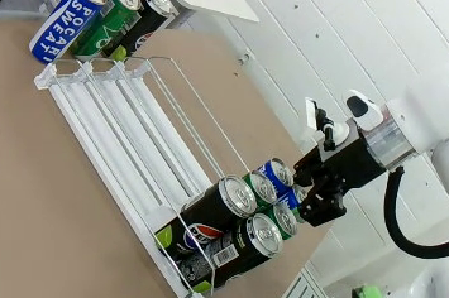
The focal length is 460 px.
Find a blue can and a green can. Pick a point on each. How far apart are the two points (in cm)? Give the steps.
Blue can: pixel (276, 171), depth ≈ 66.4 cm
Green can: pixel (122, 6), depth ≈ 63.0 cm
Difference in the image plane ≈ 33.0 cm
Depth difference = 66.4 − 63.0 = 3.4 cm
Straight-line distance = √(difference in the image plane² + depth difference²) = √(33.0² + 3.4²) = 33.2 cm
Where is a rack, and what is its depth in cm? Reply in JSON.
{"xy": [138, 137], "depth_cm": 69.1}
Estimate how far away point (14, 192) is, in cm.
46.8
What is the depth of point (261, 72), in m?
2.238
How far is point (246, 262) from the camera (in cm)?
53.7
